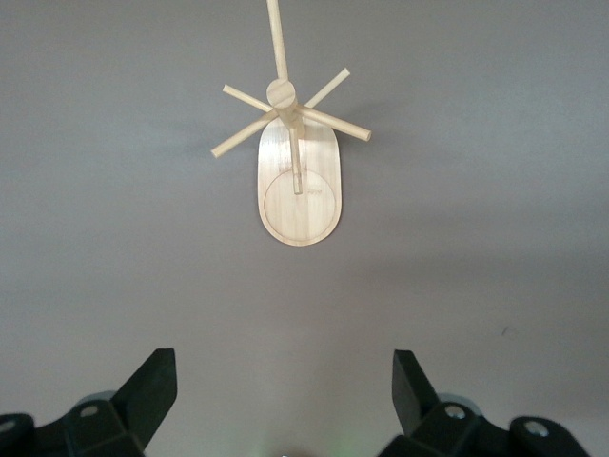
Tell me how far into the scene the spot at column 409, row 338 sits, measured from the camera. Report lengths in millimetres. 652
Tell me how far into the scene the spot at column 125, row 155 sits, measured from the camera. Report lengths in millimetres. 613
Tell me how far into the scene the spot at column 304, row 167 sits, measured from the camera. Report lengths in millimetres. 600
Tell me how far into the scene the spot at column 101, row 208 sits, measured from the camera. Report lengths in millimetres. 627
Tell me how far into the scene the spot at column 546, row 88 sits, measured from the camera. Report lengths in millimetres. 583
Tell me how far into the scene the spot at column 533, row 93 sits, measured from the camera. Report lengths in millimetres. 585
